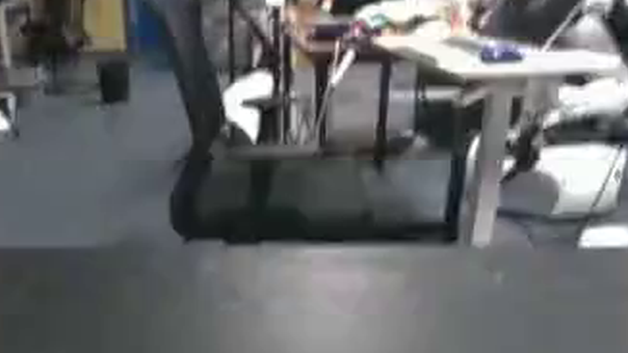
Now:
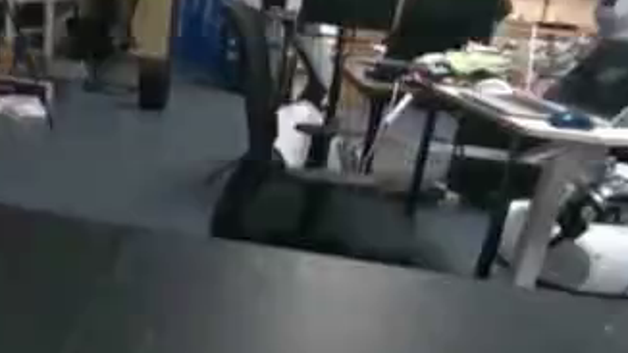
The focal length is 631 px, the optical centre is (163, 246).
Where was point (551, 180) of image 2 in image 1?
[492, 117]
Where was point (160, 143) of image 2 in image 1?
[127, 136]
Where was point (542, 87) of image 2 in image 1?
[482, 21]
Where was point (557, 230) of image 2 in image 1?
[510, 164]
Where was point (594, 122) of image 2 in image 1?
[522, 53]
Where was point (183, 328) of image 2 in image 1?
[71, 350]
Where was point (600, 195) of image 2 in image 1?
[547, 123]
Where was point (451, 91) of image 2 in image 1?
[388, 44]
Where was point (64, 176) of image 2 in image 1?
[34, 185]
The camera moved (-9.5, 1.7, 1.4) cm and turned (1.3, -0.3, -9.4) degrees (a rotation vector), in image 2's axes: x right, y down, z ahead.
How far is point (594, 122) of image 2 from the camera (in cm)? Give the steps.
In image 1: (522, 53)
Lens distortion: too large to triangulate
Depth ≈ 150.8 cm
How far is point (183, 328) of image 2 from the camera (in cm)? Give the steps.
In image 1: (71, 350)
Lens distortion: small
Corrected for the turn = (71, 350) rotated by (-1.3, 0.3, 9.4) degrees = (57, 348)
Parallax in x = 57 - 183 = -126 px
Pixels from centre = 57 - 163 = -106 px
Depth = (focal length × move right - pixels from centre × move ahead) / parallax = (631 × (-9.5) - (-106) × 1.4) / (-126) = (-5994.5 - (-148.4)) / (-126) = -5846.1 / (-126) = 46.4 cm
